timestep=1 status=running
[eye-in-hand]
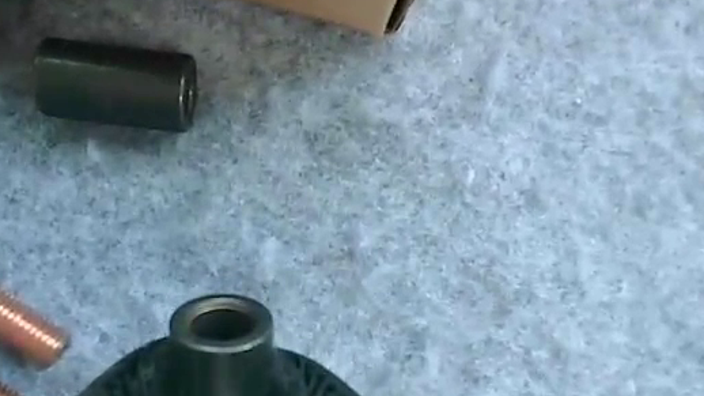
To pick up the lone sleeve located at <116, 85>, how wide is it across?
approximately 1.7 cm
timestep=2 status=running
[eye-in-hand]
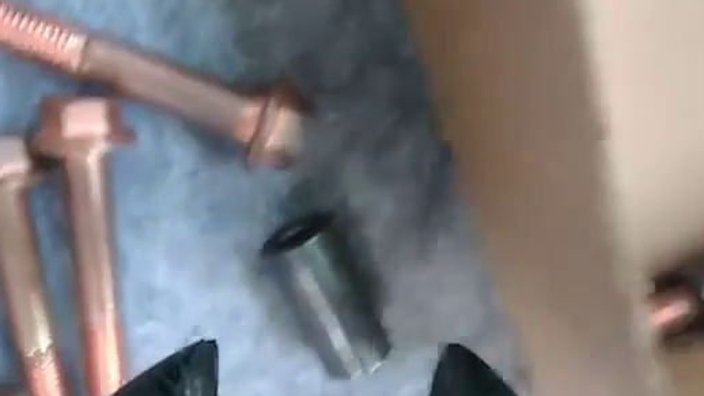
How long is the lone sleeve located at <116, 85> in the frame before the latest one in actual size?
approximately 3.5 cm
